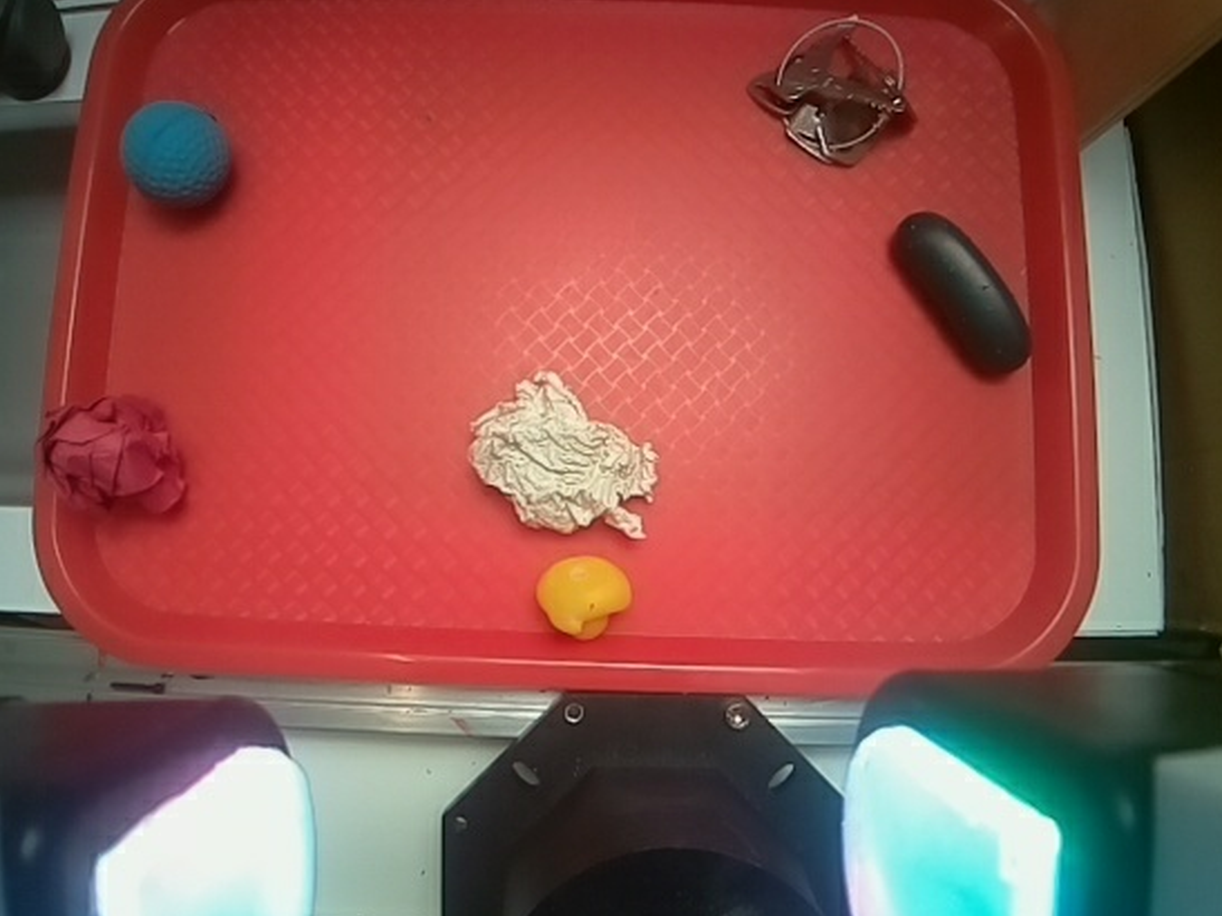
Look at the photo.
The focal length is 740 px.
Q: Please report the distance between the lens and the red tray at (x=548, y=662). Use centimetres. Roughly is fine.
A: 28 centimetres, roughly.
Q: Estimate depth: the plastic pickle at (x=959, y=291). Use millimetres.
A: Depth: 273 millimetres.
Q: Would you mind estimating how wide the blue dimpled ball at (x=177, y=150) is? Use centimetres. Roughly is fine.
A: Close to 4 centimetres.
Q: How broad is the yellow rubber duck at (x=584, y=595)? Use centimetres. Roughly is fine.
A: I'd say 3 centimetres.
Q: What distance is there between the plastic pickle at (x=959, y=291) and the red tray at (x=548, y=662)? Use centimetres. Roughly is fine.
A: That's roughly 21 centimetres.
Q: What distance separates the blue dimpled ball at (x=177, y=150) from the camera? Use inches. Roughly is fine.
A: 11 inches.
